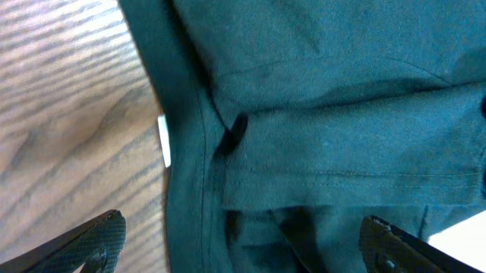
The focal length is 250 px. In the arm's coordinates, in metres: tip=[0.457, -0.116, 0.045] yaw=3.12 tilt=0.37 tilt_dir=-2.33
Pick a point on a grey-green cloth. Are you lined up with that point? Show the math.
Grey-green cloth: pixel (350, 76)
Going straight down, the gripper lands at: (228, 195)
Error right in the picture ≈ 0.073 m
Error up in the picture ≈ 0.060 m
Picture right, in the arm's axes = (cos(yaw), sin(yaw)) = (cos(3.12), sin(3.12)) = (-1.000, 0.022)
Picture up, in the arm's axes = (-sin(yaw), cos(yaw)) = (-0.022, -1.000)
Move = error right * picture right + error up * picture up = 0.073 * (-1.000, 0.022) + 0.060 * (-0.022, -1.000) = (-0.074, -0.058) m
Goal = tip + move = (0.457, -0.116) + (-0.074, -0.058) = (0.383, -0.174) m
Distance to move = sqrt((-0.074)^2 + (-0.058)^2) = 0.094 m
Lined up (within 0.02 m)? 0.094 >= 0.02, so no
